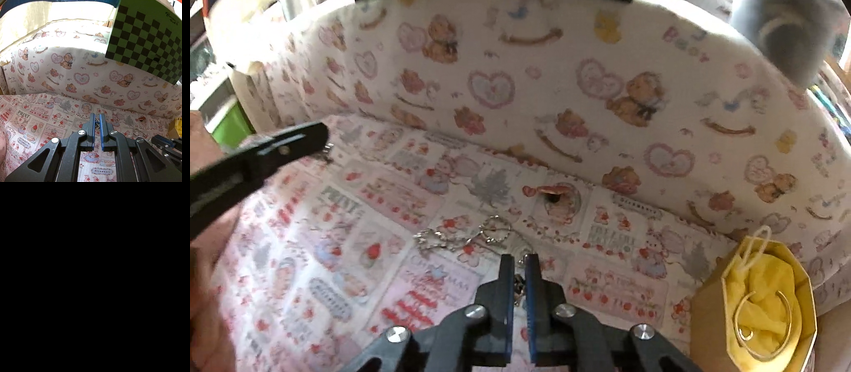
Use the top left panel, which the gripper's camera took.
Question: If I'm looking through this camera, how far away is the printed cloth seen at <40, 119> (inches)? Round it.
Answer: 7in

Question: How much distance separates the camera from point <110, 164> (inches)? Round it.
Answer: 5in

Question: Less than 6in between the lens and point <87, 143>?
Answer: yep

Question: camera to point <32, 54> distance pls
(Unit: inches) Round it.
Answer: 6in

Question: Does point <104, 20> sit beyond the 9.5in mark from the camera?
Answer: nope

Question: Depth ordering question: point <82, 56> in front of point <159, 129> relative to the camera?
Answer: yep

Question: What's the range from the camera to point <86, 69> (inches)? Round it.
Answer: 7in

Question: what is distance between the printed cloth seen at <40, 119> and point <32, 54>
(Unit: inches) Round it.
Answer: 6in

